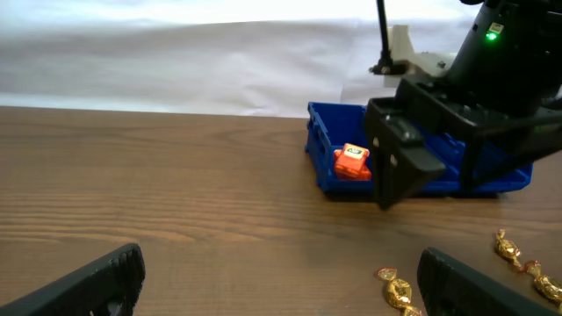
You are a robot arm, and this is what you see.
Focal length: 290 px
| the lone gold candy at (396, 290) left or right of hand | Right |
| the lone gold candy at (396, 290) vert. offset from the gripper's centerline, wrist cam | Down by 160 mm |
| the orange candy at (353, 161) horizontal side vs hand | Right |
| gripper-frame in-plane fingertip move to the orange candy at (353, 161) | Right by 91 mm and down by 109 mm |
